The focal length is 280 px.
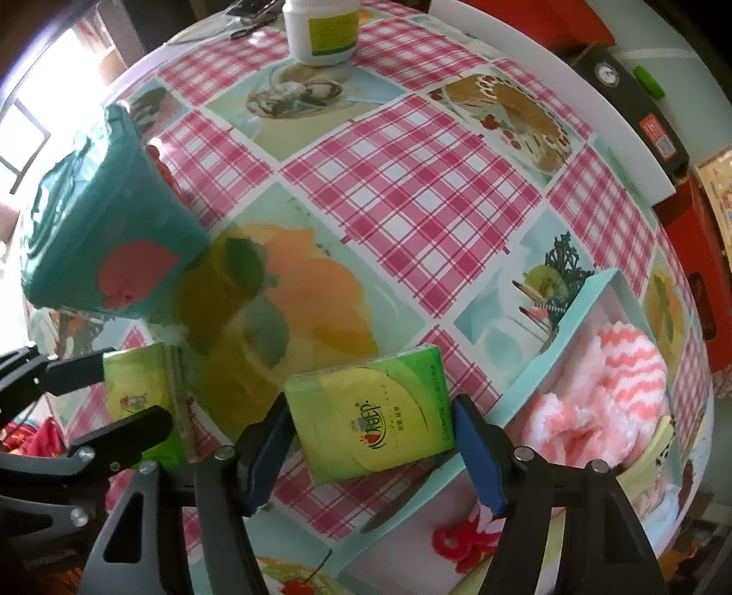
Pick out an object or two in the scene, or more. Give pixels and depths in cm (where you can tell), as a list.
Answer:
- bench (389,182): 14.4 cm
- teal case (98,219)

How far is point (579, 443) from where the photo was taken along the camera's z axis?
100mm

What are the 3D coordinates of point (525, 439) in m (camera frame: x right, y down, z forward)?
(0.069, 0.052, 0.104)

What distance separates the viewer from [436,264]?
0.140m

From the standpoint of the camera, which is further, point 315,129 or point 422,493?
point 315,129

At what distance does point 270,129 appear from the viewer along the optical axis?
0.144 meters

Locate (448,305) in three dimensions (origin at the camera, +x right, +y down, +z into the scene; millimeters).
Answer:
(39, -9, 138)

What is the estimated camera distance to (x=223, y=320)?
12.9 centimetres

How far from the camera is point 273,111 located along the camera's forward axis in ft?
0.480

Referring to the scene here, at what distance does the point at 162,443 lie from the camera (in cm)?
9.6

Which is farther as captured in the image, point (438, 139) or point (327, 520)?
point (438, 139)

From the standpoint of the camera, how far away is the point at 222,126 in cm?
14.2

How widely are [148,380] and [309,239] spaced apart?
108 millimetres

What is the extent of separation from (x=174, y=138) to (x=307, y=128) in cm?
10.8

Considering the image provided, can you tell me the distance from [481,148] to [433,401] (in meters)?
0.166

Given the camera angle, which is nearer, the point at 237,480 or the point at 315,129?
the point at 237,480

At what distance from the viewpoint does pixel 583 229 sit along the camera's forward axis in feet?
0.507

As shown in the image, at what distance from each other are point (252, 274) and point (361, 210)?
65mm
